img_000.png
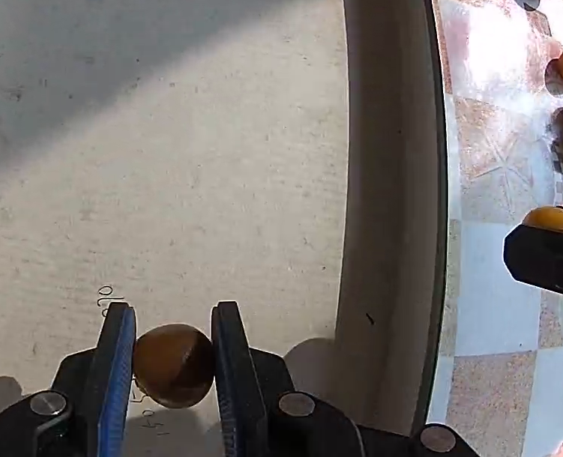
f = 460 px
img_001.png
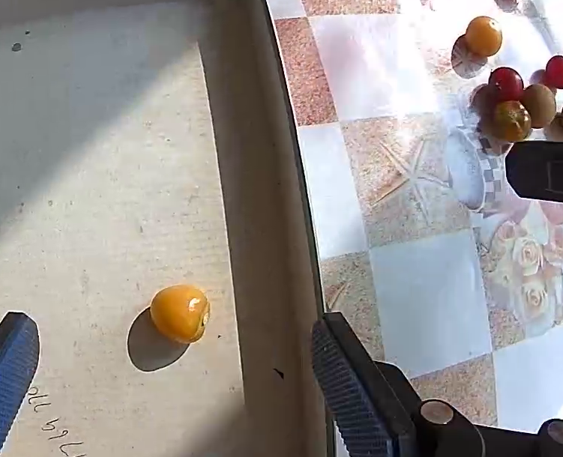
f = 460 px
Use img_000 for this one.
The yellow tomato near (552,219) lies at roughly 15.1 centimeters from the camera.
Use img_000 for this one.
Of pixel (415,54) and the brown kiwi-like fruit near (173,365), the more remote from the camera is pixel (415,54).
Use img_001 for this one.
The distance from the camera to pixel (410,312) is 22.0 centimeters.
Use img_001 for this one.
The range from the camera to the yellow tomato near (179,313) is 17.8 centimeters.
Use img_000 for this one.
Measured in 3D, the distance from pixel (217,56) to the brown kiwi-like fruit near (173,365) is 13.4 centimeters.
